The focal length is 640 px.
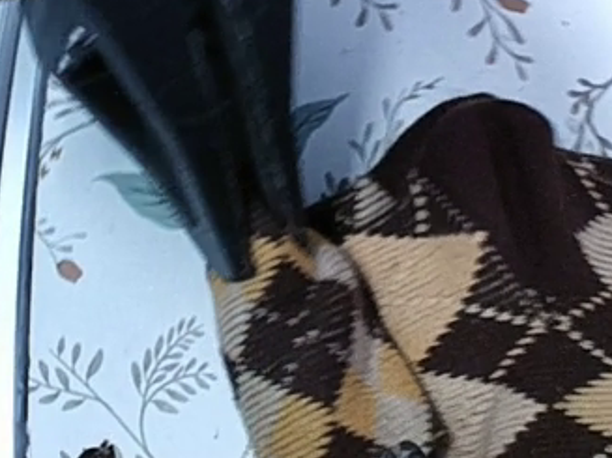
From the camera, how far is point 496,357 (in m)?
0.135

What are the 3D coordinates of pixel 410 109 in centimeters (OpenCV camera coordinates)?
(3.0, -3.3, 17.7)

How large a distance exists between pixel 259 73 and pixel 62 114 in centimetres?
9.4

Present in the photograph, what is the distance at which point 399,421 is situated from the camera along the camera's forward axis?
5.13 inches

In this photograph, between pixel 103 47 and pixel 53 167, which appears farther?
pixel 53 167

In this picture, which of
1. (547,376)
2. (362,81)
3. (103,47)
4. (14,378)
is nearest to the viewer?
(103,47)

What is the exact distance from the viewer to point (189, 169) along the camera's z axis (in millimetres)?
122

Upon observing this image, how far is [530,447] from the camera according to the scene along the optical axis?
133 mm

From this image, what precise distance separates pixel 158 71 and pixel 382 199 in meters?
0.064

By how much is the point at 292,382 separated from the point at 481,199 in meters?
0.057

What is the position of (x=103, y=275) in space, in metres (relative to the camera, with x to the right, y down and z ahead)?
(-0.055, 0.014, 0.169)

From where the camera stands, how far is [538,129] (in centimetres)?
14.3

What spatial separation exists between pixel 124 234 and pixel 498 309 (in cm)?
10.1

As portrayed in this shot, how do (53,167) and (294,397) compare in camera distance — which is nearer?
(294,397)

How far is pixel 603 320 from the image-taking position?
138 mm

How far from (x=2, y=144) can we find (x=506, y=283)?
15.5cm

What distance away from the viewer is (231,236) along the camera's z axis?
0.430 feet

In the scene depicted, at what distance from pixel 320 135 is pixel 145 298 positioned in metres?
0.066

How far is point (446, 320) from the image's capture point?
13.9 cm

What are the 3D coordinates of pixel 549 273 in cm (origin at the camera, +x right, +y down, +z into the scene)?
(5.5, 1.1, 13.8)

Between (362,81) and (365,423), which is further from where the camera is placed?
(362,81)

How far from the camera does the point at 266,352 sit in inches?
5.02

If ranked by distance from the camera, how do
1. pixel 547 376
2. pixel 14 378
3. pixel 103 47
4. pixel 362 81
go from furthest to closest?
pixel 362 81
pixel 14 378
pixel 547 376
pixel 103 47
